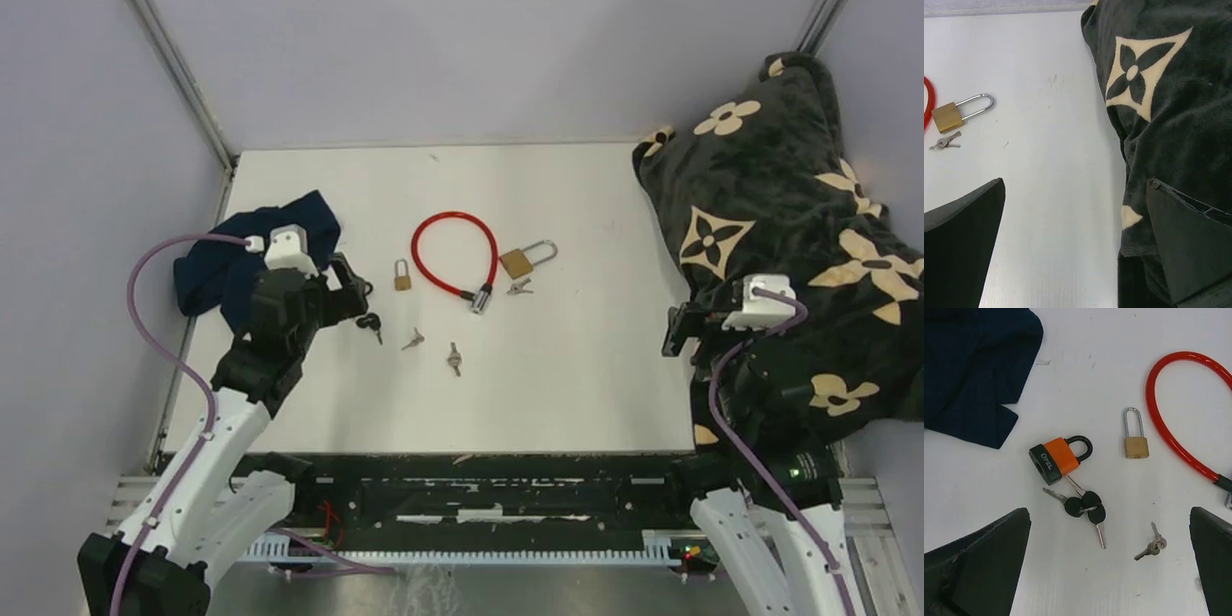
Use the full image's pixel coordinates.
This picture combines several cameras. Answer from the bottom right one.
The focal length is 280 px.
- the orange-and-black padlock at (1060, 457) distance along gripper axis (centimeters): 14
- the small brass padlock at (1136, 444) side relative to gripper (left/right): right
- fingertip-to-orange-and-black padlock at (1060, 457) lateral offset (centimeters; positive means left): +6
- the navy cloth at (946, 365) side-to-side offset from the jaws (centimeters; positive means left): +18
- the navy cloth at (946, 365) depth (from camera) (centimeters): 30
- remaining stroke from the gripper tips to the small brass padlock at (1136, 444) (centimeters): 18
